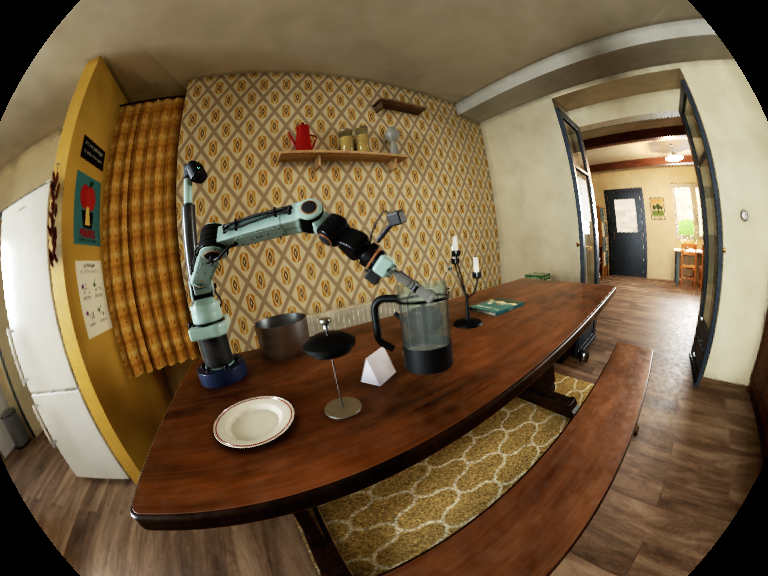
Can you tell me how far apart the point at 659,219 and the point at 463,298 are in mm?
6373

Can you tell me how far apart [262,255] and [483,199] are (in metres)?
2.19

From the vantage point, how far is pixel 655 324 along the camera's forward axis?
5.742 feet

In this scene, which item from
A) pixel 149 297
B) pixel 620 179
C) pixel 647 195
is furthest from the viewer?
pixel 620 179

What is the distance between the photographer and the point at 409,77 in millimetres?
1673

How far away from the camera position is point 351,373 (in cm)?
66.5

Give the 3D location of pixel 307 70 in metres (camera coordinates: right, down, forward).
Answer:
(-0.601, -1.710, 1.399)

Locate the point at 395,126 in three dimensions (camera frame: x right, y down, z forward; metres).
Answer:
(0.099, -1.386, 1.860)

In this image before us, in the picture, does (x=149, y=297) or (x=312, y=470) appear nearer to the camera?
(x=312, y=470)

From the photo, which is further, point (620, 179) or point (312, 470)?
point (620, 179)

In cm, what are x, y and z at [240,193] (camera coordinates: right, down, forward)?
(-92.9, -61.2, 137.3)

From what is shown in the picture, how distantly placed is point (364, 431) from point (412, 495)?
84.3cm

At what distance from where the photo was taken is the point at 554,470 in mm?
464

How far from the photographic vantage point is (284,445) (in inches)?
15.00

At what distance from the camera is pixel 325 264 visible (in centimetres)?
170.5

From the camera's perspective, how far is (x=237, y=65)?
1.09 meters

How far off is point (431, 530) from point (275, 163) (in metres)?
2.19

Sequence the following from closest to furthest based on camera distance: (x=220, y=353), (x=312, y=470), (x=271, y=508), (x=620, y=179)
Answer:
(x=271, y=508), (x=312, y=470), (x=220, y=353), (x=620, y=179)

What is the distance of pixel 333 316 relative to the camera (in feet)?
5.42

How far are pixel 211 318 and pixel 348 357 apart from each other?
17.36 inches

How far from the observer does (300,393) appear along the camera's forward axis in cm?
57.2

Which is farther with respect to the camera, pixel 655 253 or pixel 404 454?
pixel 655 253

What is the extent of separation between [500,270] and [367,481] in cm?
273.2
